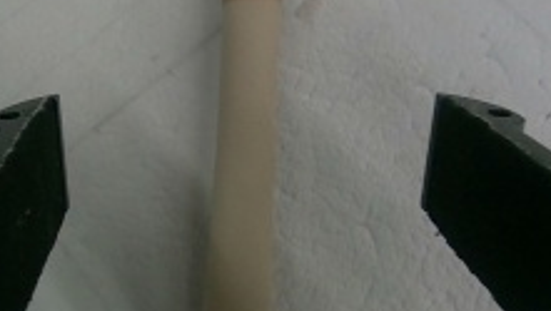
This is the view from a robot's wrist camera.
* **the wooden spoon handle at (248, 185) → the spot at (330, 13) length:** 51 mm
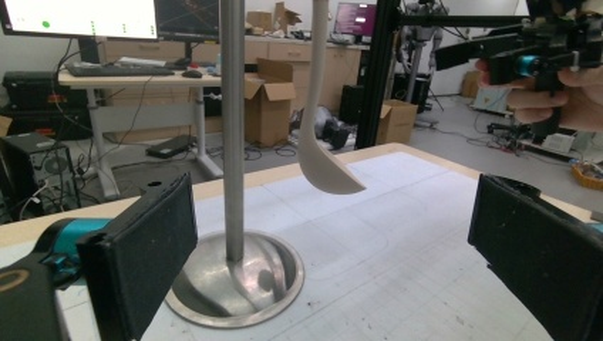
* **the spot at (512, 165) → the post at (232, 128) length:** 3234 mm
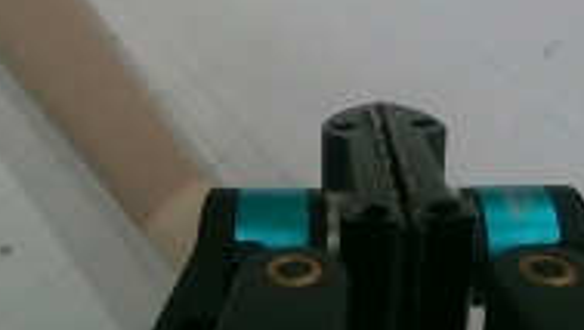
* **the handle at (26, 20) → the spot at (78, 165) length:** 35 mm
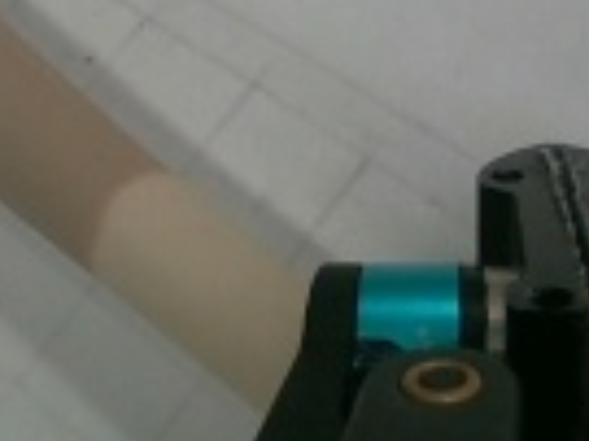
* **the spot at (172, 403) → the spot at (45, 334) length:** 20 mm
